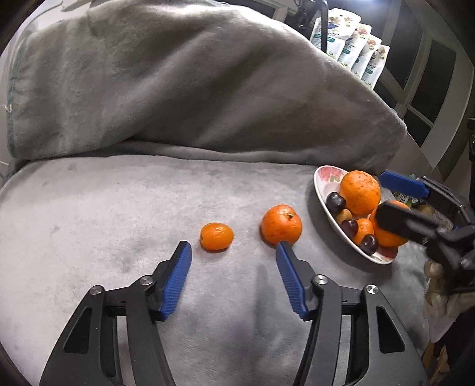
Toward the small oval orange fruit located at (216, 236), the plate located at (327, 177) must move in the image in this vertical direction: down.
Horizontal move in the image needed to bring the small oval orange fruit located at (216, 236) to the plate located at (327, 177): right.
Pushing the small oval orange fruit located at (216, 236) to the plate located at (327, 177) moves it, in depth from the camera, farther
